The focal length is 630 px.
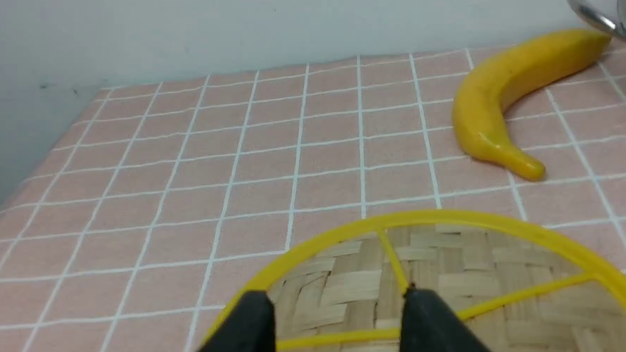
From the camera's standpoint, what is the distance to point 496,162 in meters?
0.403

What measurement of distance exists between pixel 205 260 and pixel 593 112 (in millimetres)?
282

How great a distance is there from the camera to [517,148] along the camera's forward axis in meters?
0.395

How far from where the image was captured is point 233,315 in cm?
10.3

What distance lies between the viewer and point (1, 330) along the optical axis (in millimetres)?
353

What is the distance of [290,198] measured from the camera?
1.354 feet

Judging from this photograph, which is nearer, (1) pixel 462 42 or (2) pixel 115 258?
(2) pixel 115 258

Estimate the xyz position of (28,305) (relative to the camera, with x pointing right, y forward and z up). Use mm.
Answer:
(-162, 366, -74)

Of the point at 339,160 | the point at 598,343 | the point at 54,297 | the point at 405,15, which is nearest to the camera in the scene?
the point at 598,343

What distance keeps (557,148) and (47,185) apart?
359 millimetres

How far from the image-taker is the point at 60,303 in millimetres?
363

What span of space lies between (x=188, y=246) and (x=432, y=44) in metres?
0.290

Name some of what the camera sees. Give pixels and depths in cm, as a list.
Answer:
- spoke (525, 295): 29.1 cm

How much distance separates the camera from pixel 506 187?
1.274 ft

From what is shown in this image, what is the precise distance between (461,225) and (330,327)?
96mm

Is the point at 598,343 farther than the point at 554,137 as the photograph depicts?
No

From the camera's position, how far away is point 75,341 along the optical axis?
338mm

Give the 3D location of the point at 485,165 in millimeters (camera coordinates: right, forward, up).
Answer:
(112, 410, 7)
